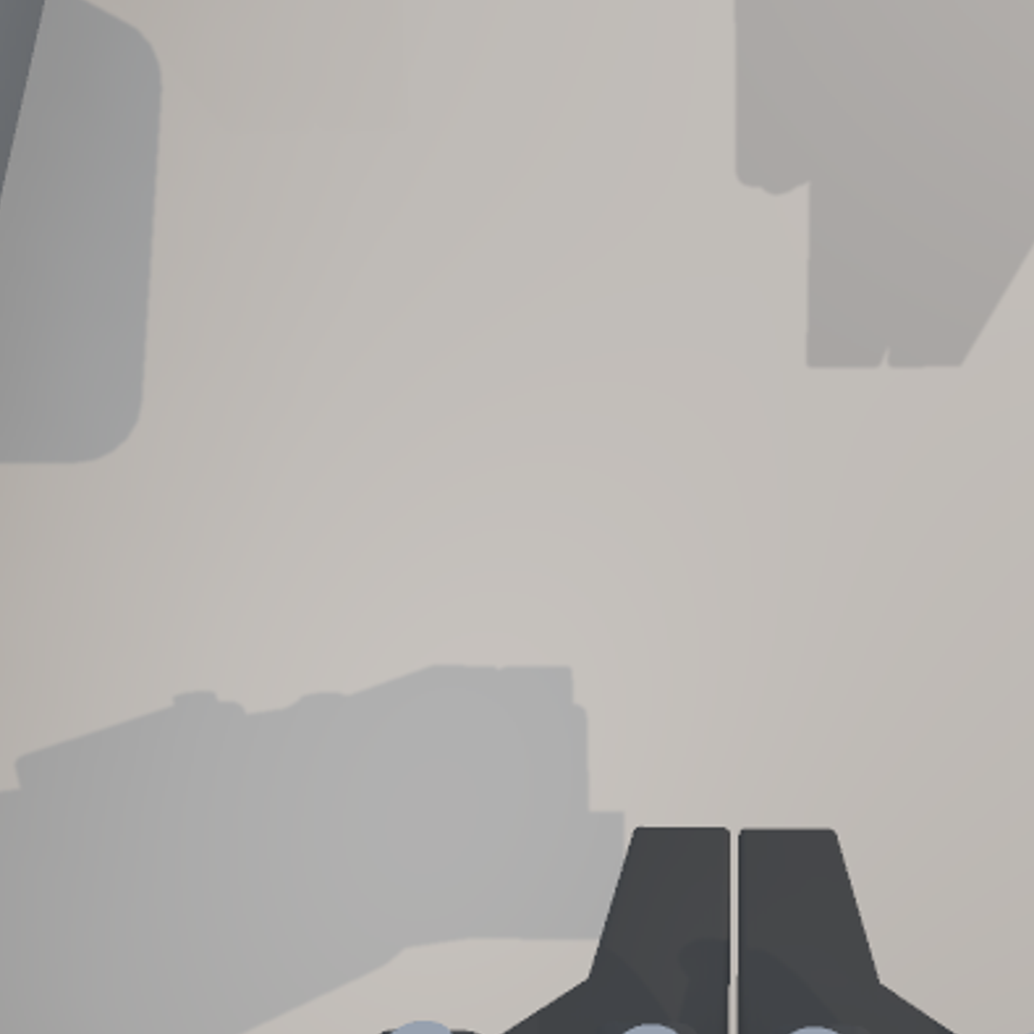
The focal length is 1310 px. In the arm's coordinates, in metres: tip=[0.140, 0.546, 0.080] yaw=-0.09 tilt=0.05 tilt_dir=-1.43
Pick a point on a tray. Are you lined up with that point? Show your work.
Tray: pixel (697, 527)
Spot straight below the gripper: (731, 620)
Offset right in the image ~ -0.004 m
Offset up in the image ~ 0.014 m
Image right, in the arm's axes = (cos(yaw), sin(yaw)) = (cos(-0.09), sin(-0.09)) = (0.996, -0.090)
Image up, in the arm's axes = (-sin(yaw), cos(yaw)) = (0.090, 0.996)
Move = offset right * image right + offset up * image up = -0.004 * (0.996, -0.090) + 0.014 * (0.090, 0.996) = (-0.003, 0.014) m
New position = tip + move = (0.140, 0.546) + (-0.003, 0.014) = (0.137, 0.560) m
Length of the move = sqrt((-0.003)**2 + 0.014**2) = 0.014 m
Lined up (within 0.02 m)? 0.014 < 0.02, so yes
